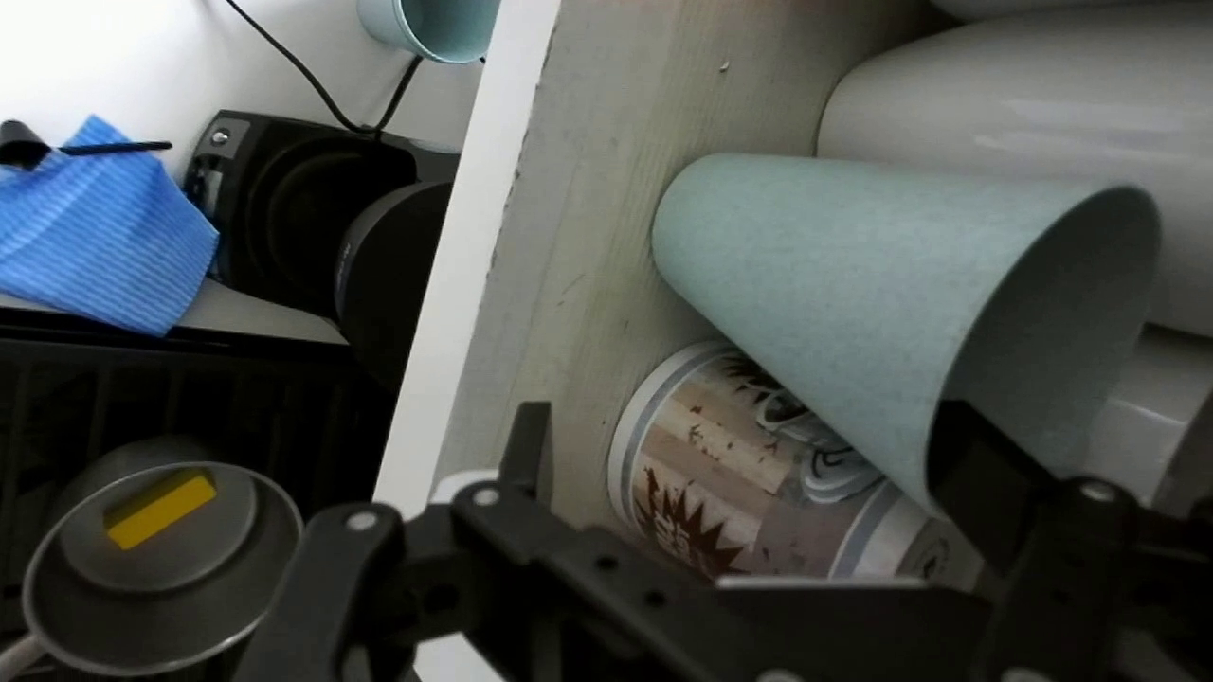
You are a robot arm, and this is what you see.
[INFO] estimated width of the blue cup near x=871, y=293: 7.7 cm.
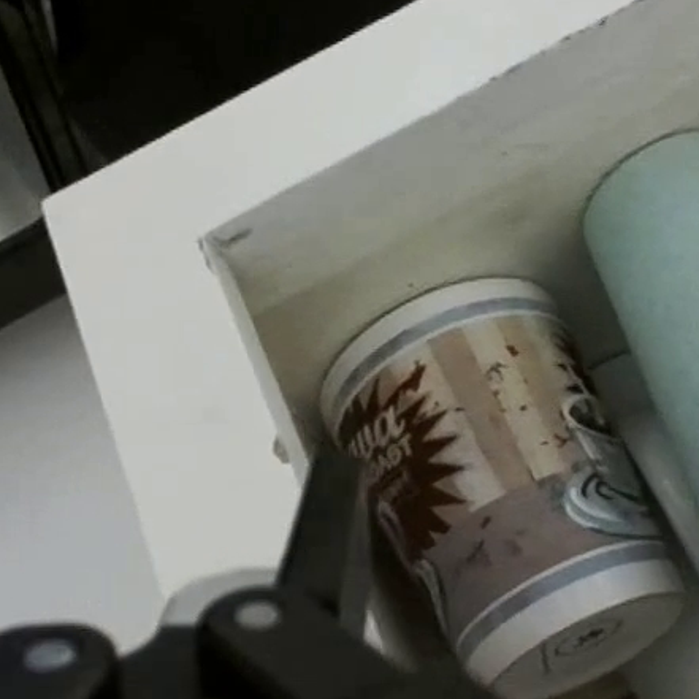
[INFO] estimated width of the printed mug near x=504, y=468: 7.5 cm.
